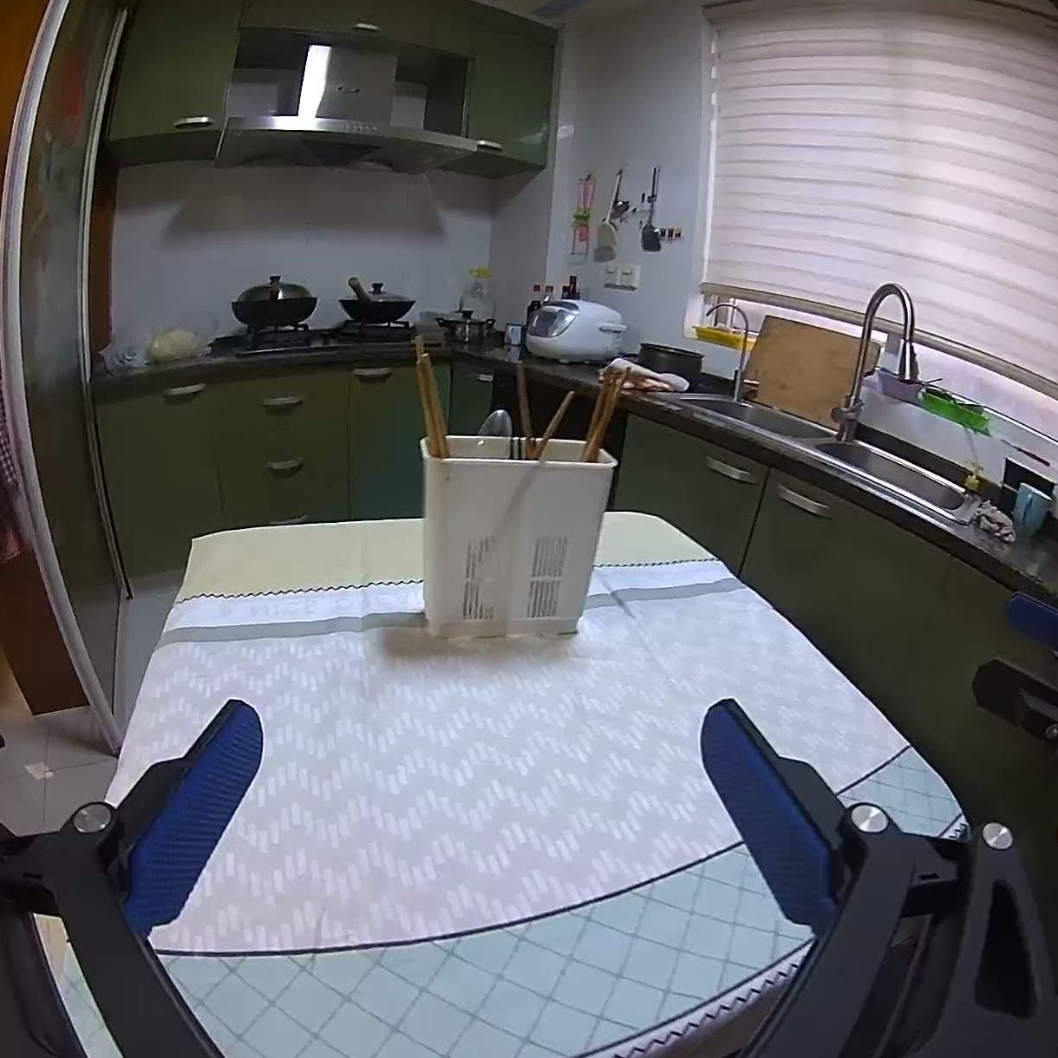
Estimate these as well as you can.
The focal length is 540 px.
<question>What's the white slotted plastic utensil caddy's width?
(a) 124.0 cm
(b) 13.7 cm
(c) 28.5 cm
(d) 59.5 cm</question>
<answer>(b) 13.7 cm</answer>
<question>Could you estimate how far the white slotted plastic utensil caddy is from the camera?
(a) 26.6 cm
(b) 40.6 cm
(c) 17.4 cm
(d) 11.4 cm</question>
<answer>(b) 40.6 cm</answer>
